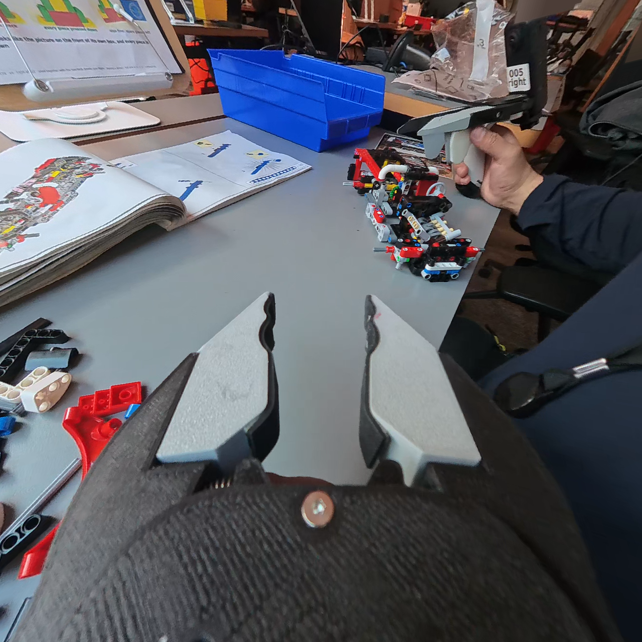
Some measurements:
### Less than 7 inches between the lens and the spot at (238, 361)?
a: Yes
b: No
a

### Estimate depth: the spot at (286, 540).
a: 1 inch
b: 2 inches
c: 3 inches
b

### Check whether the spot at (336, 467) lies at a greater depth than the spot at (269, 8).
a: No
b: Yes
a

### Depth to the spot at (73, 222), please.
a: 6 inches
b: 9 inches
b

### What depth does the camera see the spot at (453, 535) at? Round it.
2 inches

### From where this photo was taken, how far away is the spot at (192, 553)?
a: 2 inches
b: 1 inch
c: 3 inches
a

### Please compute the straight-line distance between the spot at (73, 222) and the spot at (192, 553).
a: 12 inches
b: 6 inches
a

